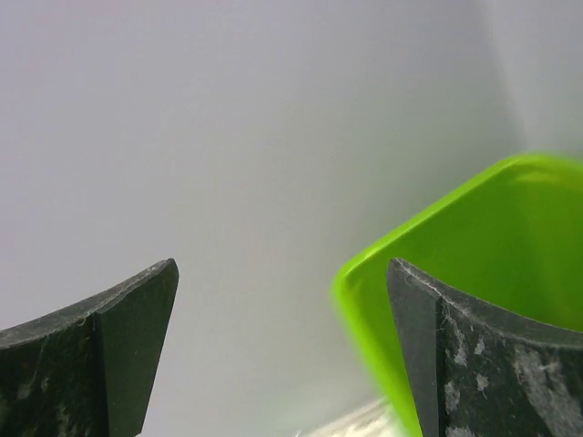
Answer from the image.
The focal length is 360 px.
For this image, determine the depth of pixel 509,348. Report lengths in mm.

Roughly 64 mm.

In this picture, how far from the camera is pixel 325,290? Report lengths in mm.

559 mm from the camera.

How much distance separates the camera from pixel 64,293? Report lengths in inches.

About 19.2 in from the camera.

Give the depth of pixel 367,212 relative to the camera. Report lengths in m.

Somewhere near 0.506 m.

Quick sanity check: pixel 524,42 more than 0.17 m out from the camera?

Yes

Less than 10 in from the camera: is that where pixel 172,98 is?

No

